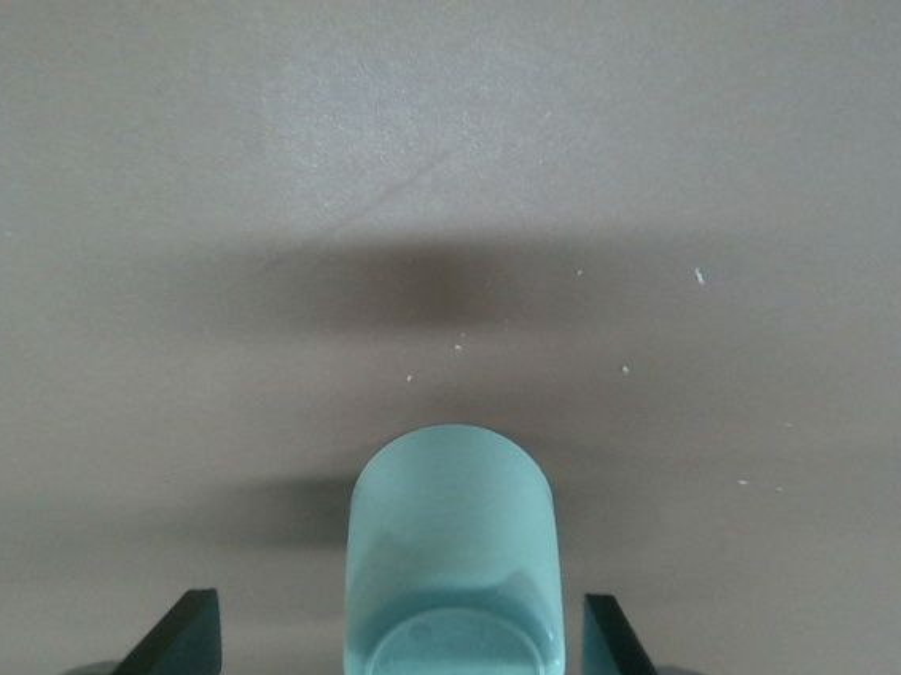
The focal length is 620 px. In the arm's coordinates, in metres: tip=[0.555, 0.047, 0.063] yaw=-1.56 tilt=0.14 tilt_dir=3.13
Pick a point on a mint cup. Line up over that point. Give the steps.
Mint cup: at (452, 591)
Spot straight below the gripper: (407, 608)
Offset right in the image ≈ 0.011 m
Offset up in the image ≈ 0.014 m
Image right, in the arm's axes = (cos(yaw), sin(yaw)) = (cos(-1.56), sin(-1.56)) = (0.011, -1.000)
Image up, in the arm's axes = (-sin(yaw), cos(yaw)) = (1.000, 0.011)
Move = offset right × image right + offset up × image up = 0.011 × (0.011, -1.000) + 0.014 × (1.000, 0.011) = (0.014, -0.011) m
New position = tip + move = (0.555, 0.047) + (0.014, -0.011) = (0.569, 0.036) m
Distance to move = √(0.014² + (-0.011)²) = 0.018 m
Lined up before moving (within 0.02 m)? 0.018 < 0.02, so yes
